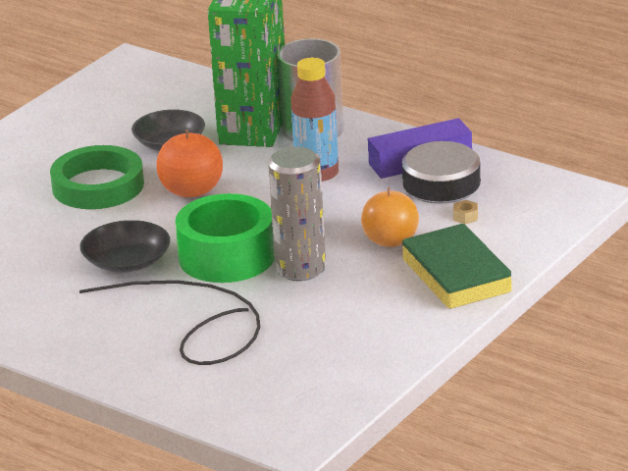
Let me know the depth of the bowl at (125, 245). Round it.
About 2.7 m.
From this vantage point, how far off is the point at (256, 228)? Round it.
2.7 m from the camera.
Pick the farther one: the point at (520, 86) or the sponge at (456, 266).
The point at (520, 86) is the farther one.
